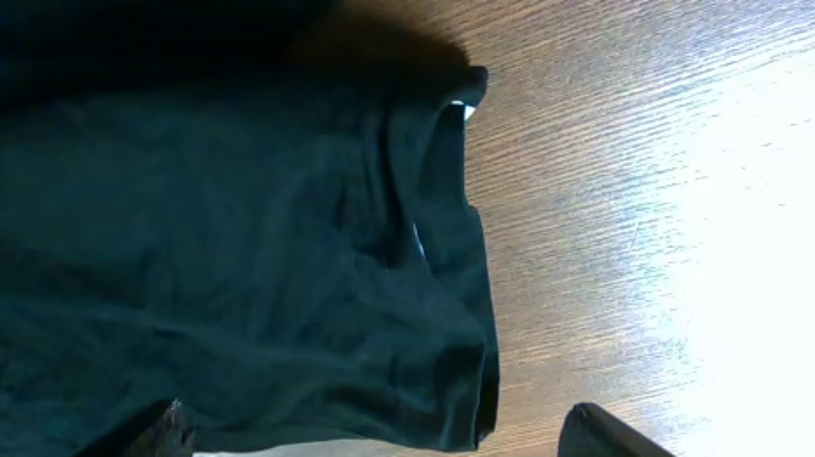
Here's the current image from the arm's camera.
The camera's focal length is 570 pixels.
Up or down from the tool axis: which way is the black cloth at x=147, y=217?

down

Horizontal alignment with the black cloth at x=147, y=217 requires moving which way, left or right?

left

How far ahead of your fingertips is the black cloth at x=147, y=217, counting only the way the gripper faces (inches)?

5.9 inches

